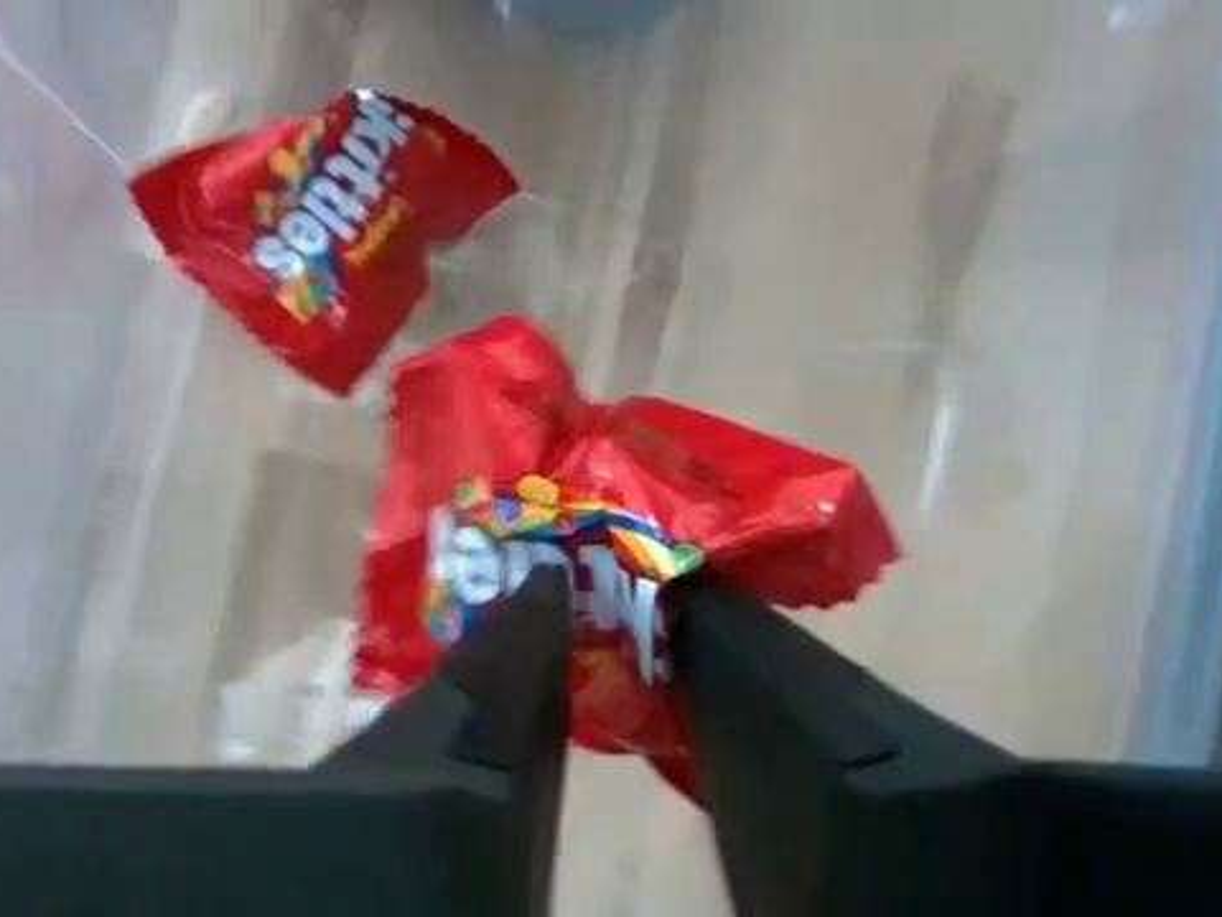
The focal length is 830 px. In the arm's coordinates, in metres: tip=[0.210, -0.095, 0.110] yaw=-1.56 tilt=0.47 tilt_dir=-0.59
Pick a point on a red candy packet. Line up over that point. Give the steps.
Red candy packet: at (614, 520)
Going straight down, the gripper lands at: (633, 609)
Offset right in the image ≈ -0.007 m
Offset up in the image ≈ 0.012 m
Image right, in the arm's axes = (cos(yaw), sin(yaw)) = (cos(-1.56), sin(-1.56)) = (0.011, -1.000)
Image up, in the arm's axes = (-sin(yaw), cos(yaw)) = (1.000, 0.011)
Move = offset right * image right + offset up * image up = -0.007 * (0.011, -1.000) + 0.012 * (1.000, 0.011) = (0.012, 0.007) m
Target = tip + move = (0.210, -0.095) + (0.012, 0.007) = (0.222, -0.088) m
Distance to move = sqrt(0.012^2 + 0.007^2) = 0.014 m
Already lined up (within 0.02 m)? 0.014 < 0.02, so yes
